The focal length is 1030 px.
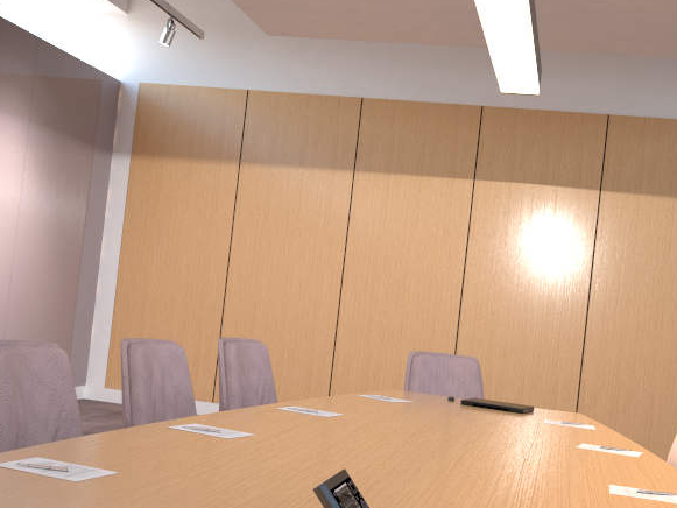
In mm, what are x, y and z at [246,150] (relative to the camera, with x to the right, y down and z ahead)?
(-850, -952, 9587)

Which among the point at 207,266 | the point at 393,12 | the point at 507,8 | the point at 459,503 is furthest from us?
the point at 207,266

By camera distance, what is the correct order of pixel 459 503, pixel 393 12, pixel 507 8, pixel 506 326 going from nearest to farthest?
pixel 459 503 < pixel 507 8 < pixel 393 12 < pixel 506 326

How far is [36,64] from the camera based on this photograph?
27.6 ft

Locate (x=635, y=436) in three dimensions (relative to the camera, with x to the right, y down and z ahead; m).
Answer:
(2.51, 1.54, 8.67)

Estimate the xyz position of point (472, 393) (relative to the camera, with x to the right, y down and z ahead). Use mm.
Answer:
(806, 838, 6189)

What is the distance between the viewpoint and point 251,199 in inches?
376

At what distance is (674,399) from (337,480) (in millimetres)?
7332

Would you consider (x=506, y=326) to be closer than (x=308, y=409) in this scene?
No

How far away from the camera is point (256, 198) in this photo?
31.3 ft

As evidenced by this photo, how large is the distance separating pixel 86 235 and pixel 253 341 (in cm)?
458

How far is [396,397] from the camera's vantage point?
5183mm

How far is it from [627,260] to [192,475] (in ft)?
22.6

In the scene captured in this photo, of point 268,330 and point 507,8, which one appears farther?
point 268,330

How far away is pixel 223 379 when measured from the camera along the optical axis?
5053mm

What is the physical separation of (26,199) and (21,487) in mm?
6610

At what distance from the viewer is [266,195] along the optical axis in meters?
9.52

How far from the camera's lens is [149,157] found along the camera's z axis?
32.1ft

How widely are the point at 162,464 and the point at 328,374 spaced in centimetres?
671

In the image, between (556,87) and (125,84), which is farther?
(125,84)

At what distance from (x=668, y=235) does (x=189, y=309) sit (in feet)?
14.2

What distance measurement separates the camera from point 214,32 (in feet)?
31.9

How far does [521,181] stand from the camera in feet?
29.6
